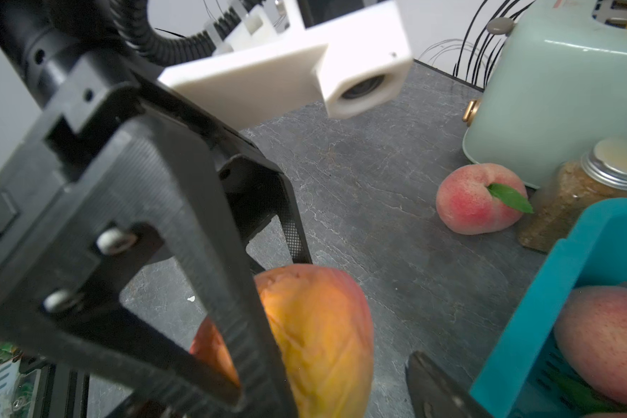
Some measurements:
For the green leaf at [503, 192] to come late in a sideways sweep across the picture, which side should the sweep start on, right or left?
Left

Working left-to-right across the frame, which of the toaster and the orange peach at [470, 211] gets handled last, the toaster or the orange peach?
The toaster

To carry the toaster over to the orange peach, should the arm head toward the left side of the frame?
Yes

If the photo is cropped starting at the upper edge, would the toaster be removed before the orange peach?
Yes

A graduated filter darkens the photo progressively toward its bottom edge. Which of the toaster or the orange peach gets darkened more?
The orange peach

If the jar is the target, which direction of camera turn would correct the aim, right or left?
Right

